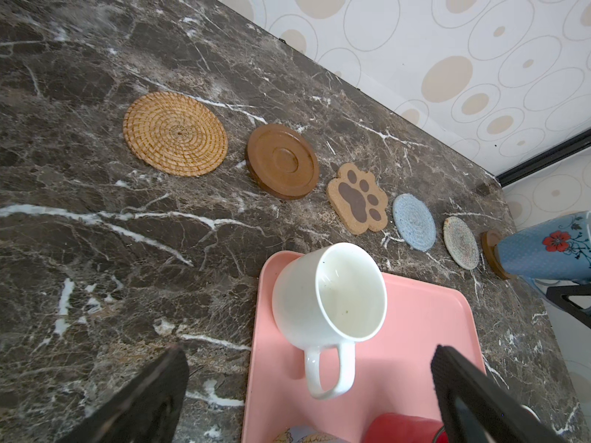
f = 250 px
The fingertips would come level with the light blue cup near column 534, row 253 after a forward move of 22.6 centimeters.
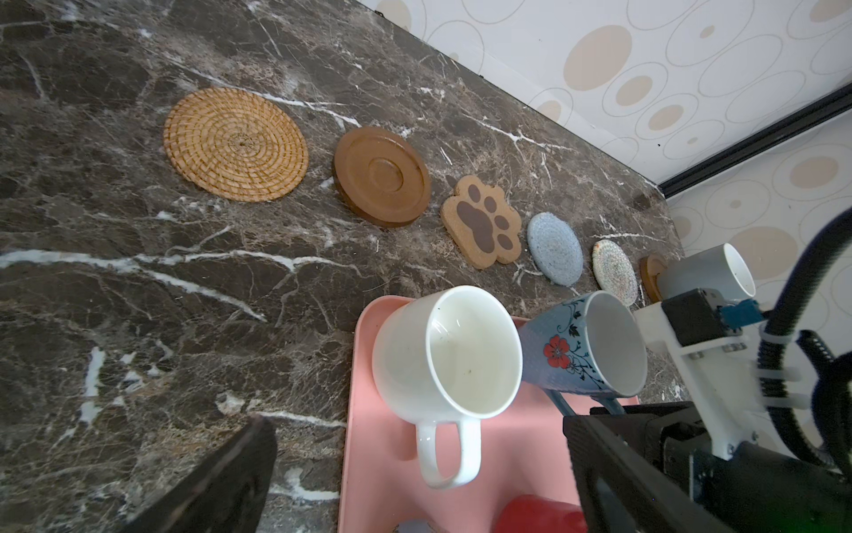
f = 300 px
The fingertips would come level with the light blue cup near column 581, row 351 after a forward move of 11.6 centimeters.
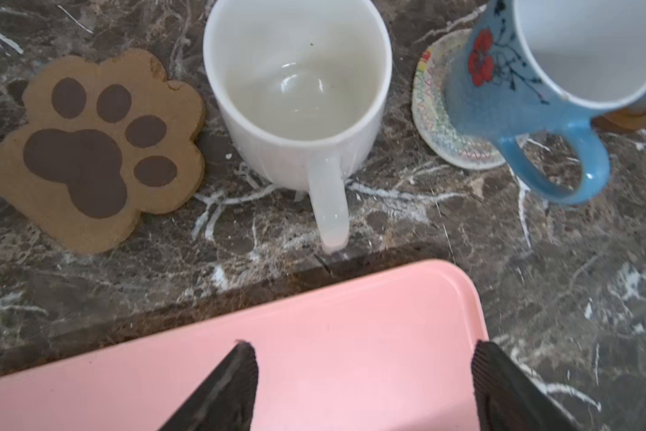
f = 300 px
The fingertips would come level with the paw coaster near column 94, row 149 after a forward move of 12.5 centimeters.
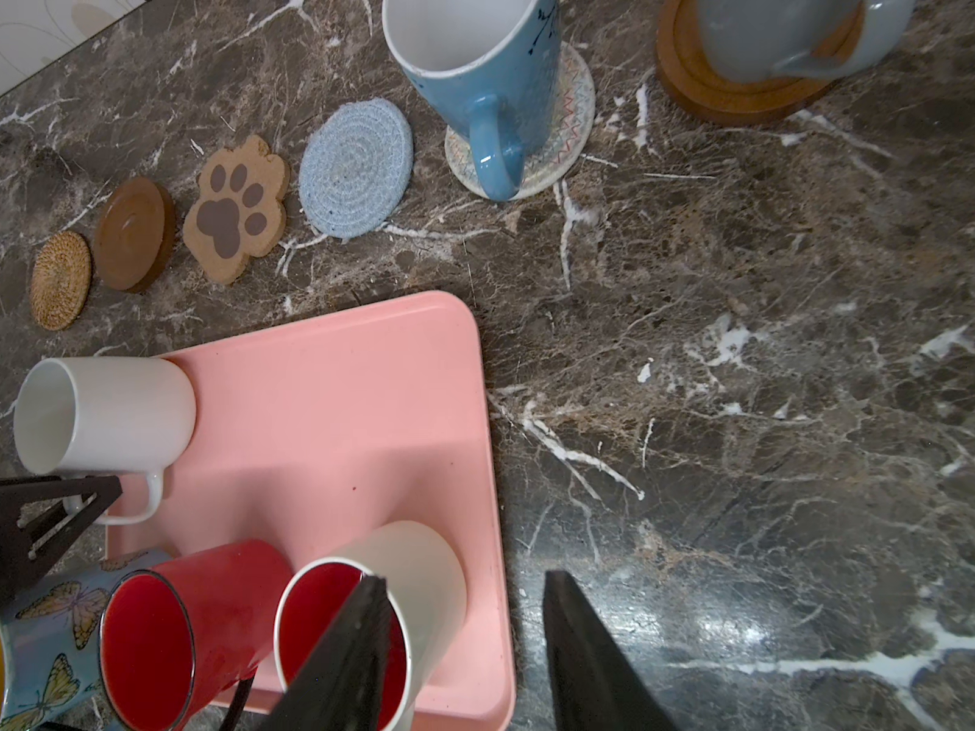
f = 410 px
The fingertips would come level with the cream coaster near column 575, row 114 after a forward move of 24.3 centimeters.
